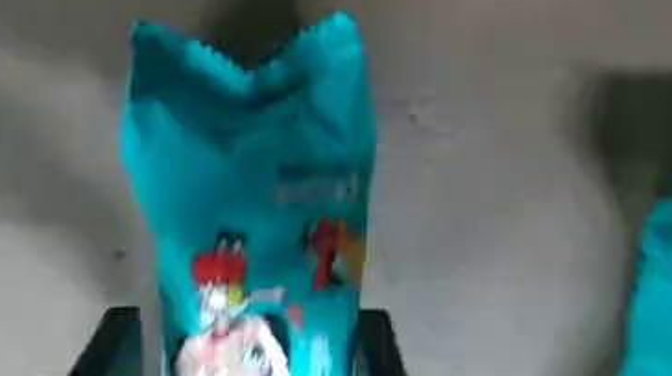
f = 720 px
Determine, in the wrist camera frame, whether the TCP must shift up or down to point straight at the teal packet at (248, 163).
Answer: Up, in its own frame.
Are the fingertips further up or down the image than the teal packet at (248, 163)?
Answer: The fingertips are further down in the image.
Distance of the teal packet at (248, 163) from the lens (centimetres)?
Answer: It's 13.4 cm away.
